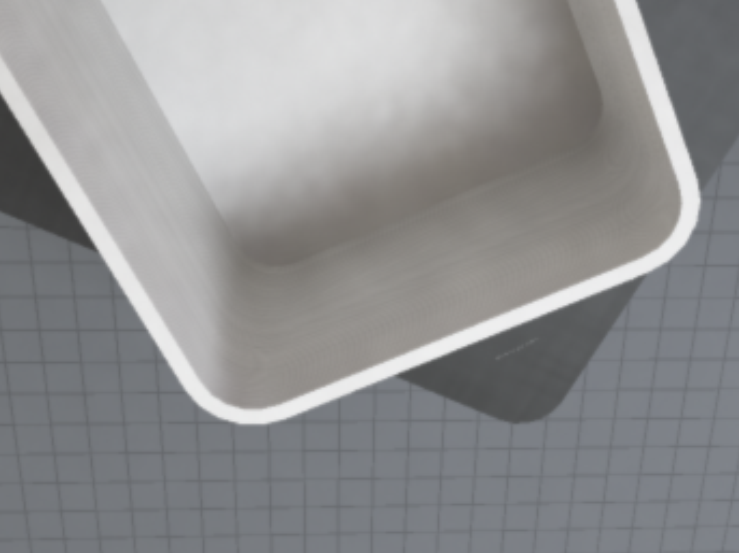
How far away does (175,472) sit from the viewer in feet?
1.185

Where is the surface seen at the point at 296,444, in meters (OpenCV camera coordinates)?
(-0.025, 0.058, 0.357)

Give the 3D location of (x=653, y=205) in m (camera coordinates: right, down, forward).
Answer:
(0.071, -0.018, 0.245)

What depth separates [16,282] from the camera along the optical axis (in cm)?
32.7

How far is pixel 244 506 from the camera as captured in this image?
1.210 ft

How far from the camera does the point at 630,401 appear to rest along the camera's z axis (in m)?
0.352

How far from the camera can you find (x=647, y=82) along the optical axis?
8.42 inches

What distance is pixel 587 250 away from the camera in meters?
0.248

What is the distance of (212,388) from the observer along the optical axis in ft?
0.822

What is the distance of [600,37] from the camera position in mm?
251

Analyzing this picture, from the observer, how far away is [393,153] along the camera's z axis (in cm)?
30.5
